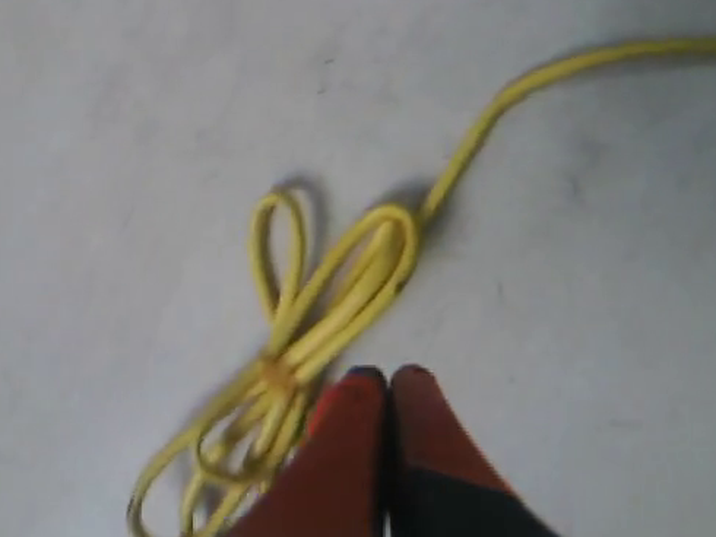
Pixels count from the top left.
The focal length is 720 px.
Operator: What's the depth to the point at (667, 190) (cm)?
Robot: Roughly 21.0 cm
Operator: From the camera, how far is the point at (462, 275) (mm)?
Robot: Roughly 224 mm
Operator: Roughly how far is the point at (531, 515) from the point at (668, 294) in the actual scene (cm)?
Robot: Roughly 15.4 cm
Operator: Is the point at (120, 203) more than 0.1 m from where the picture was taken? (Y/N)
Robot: Y
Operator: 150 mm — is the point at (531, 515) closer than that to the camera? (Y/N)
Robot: Y
